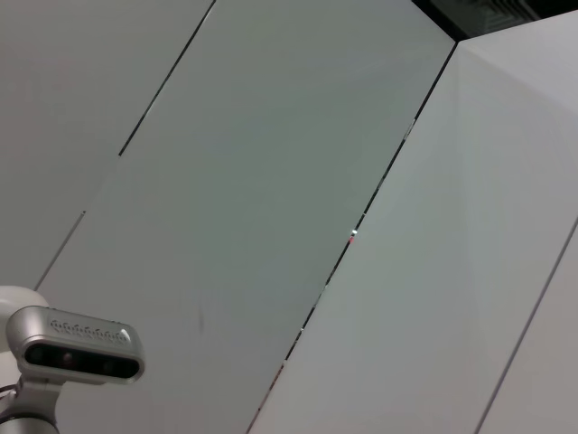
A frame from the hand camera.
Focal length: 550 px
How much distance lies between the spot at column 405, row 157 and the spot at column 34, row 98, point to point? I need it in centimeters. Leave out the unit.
58.2

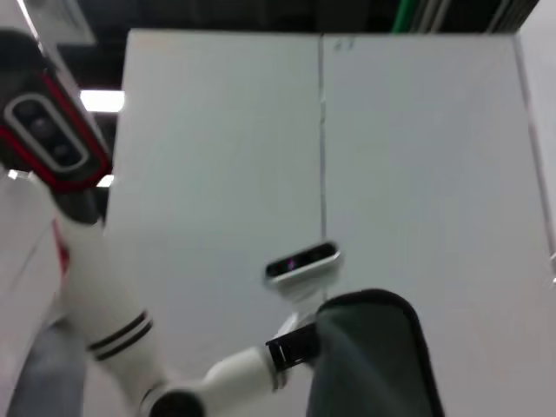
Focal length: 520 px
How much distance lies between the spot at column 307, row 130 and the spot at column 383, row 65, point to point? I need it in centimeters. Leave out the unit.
22.6

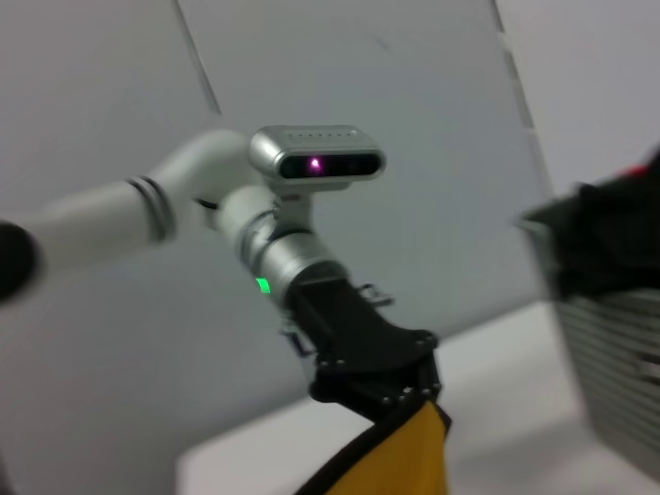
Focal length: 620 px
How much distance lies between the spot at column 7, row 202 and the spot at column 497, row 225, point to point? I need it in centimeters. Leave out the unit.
65.6

